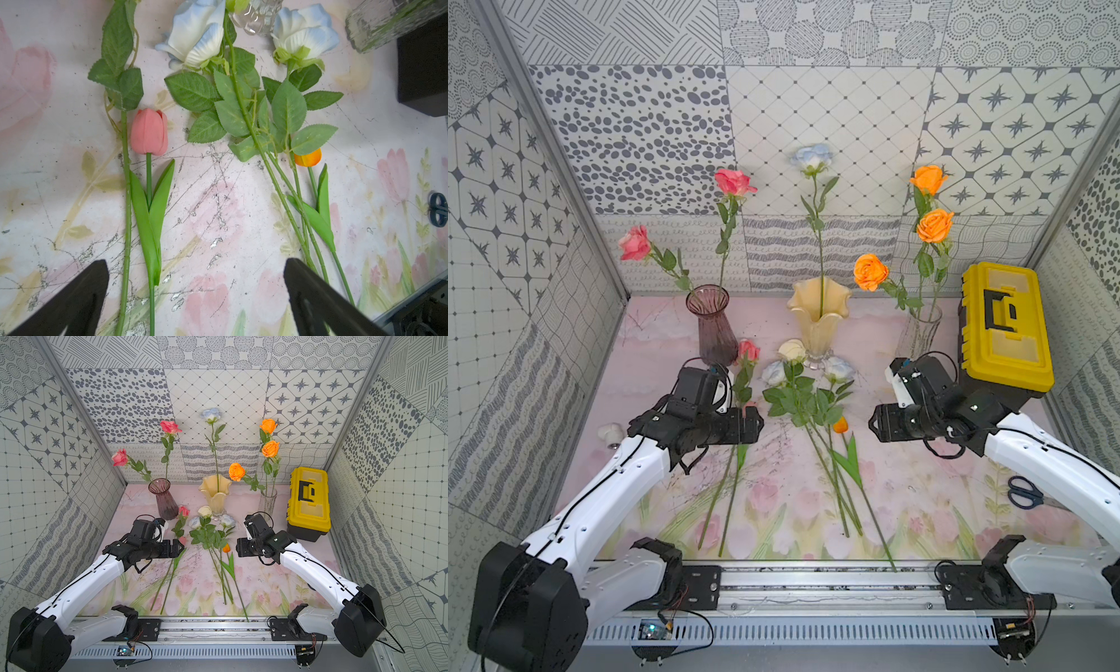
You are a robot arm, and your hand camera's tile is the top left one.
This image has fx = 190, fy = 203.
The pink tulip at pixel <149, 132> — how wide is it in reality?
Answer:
3.4 cm.
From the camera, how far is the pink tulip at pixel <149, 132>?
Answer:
17.4 cm.
